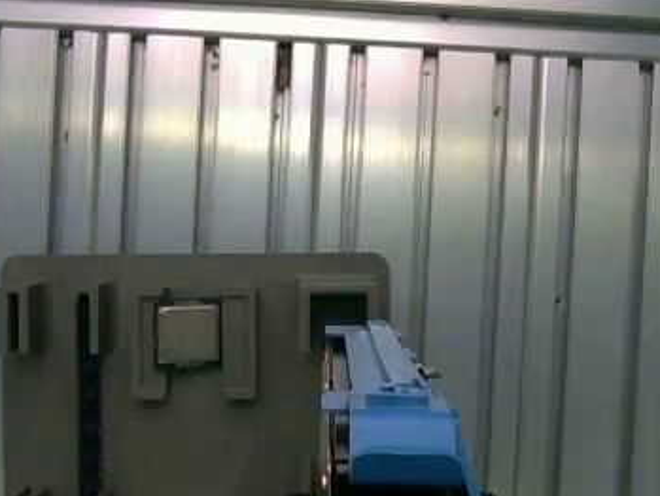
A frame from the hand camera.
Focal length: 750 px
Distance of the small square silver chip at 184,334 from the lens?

39.1 centimetres

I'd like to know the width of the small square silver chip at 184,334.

3.3 centimetres

